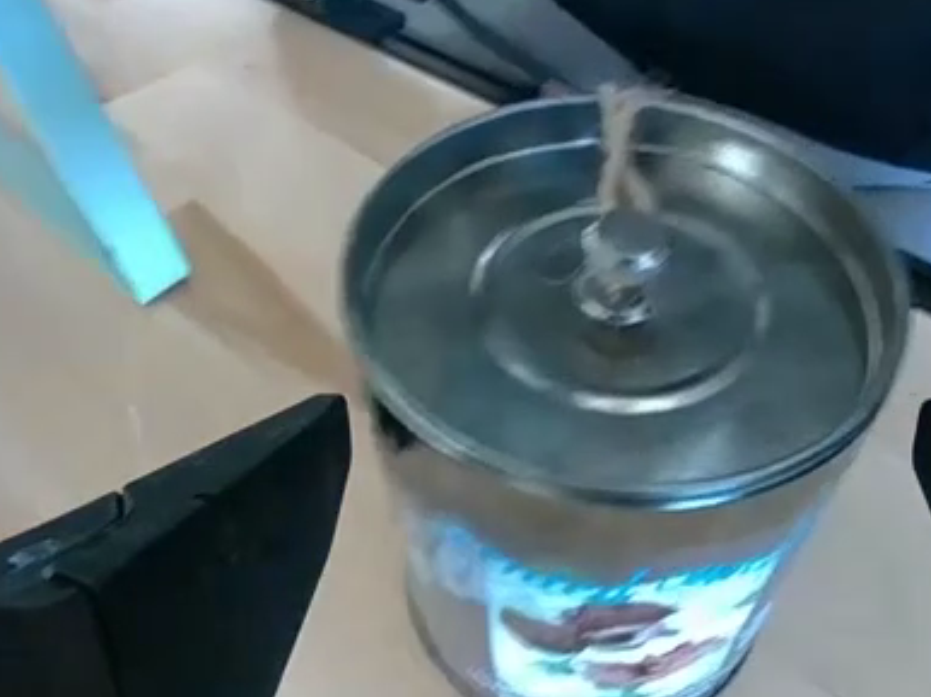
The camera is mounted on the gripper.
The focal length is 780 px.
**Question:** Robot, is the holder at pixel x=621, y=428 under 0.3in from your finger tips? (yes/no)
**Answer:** no

